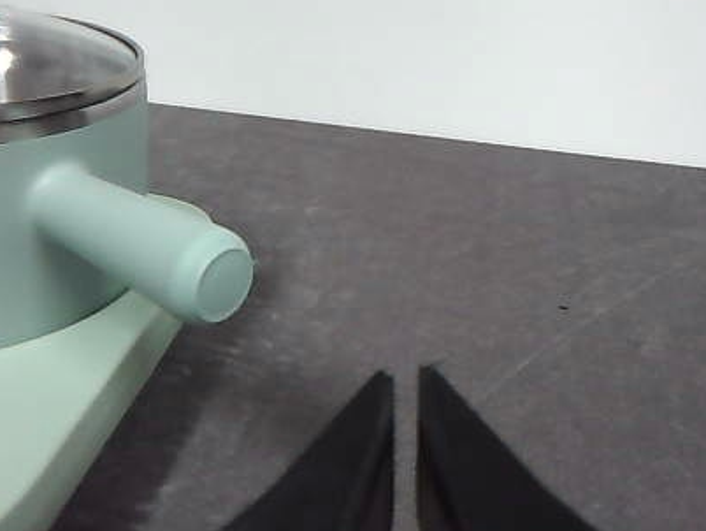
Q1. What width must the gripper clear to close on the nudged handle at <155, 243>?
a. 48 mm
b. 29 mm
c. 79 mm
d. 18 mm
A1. b

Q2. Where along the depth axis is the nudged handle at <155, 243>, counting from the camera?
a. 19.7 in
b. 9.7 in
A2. b

